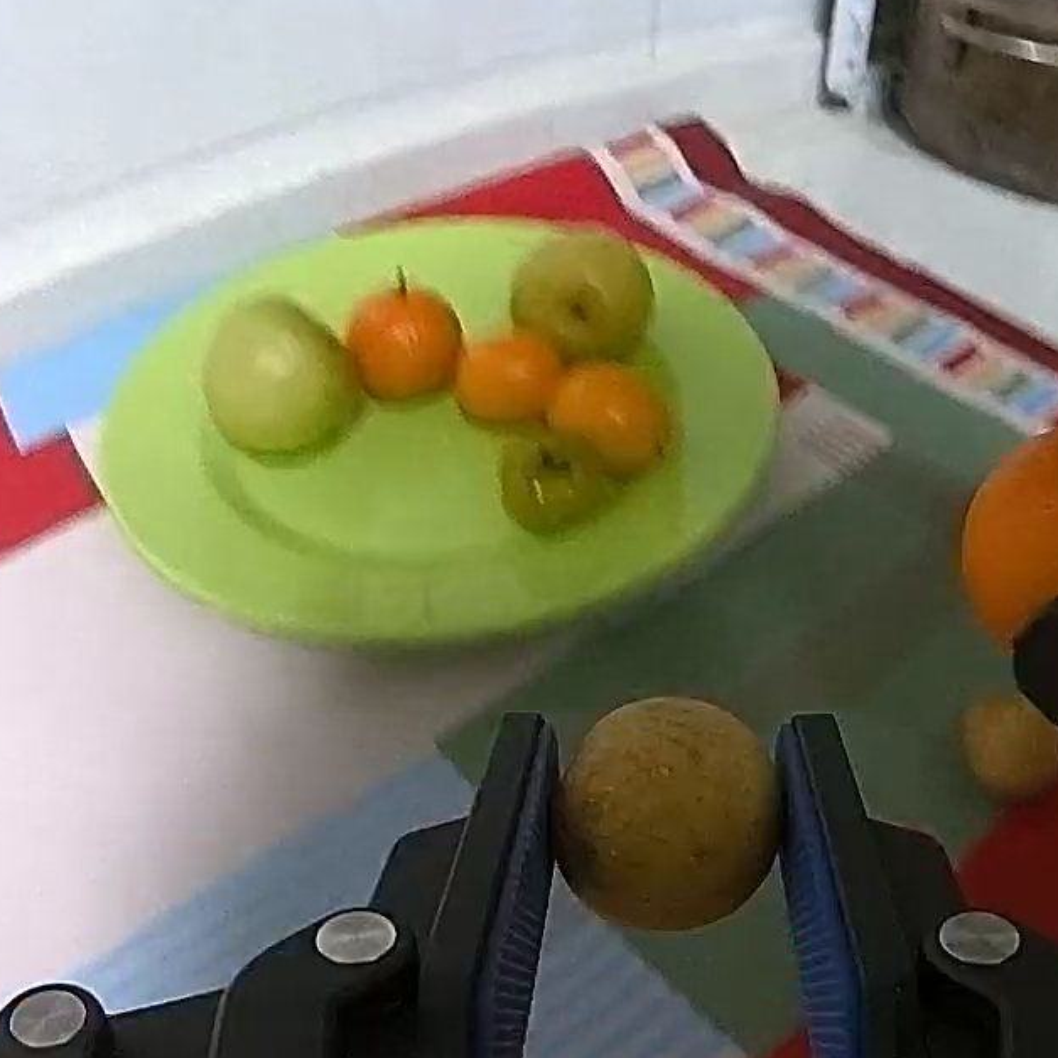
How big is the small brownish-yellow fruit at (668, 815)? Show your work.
True size ≈ 2.5 cm
Opposite edges: (554, 815), (780, 815)
Size in the image = 780 − 554 = 226 px
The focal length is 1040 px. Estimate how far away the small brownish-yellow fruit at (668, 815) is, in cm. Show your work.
Depth = focal length × true size / size in the image = 1040 × 2.5 / 226 = 11.5 cm
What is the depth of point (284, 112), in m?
0.39
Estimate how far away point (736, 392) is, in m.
0.34
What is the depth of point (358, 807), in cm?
23.1
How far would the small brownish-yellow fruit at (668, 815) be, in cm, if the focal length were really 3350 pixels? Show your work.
Depth = focal length × true size / size in the image = 3350 × 2.5 / 226 = 37.1 cm
